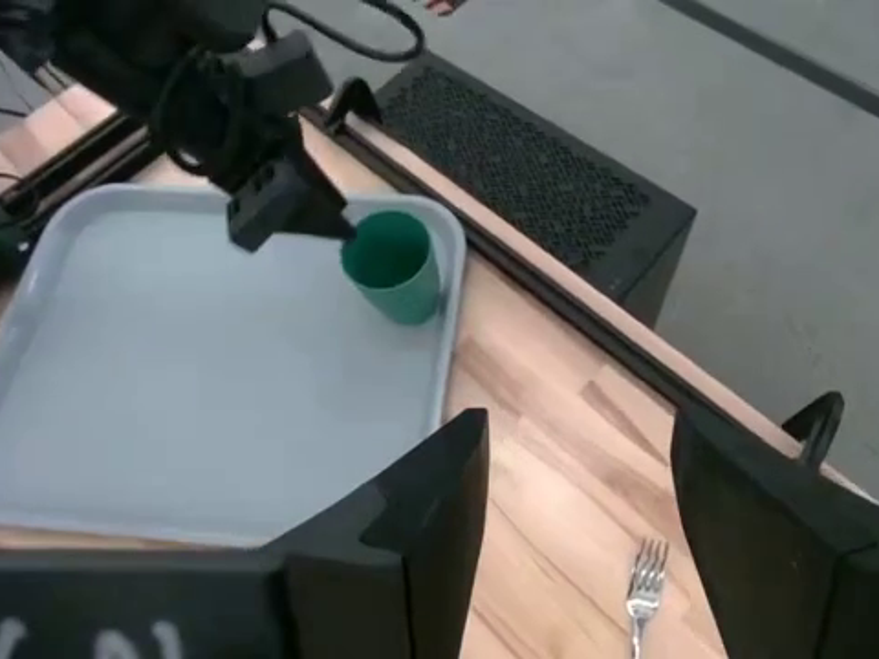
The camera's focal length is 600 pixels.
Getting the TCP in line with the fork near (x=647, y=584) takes 9.1 cm to the right and 31.0 cm down.
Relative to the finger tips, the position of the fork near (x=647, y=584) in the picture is lower.
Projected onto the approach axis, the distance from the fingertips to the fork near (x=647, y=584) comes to 28.6 cm.
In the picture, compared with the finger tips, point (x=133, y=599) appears lower.
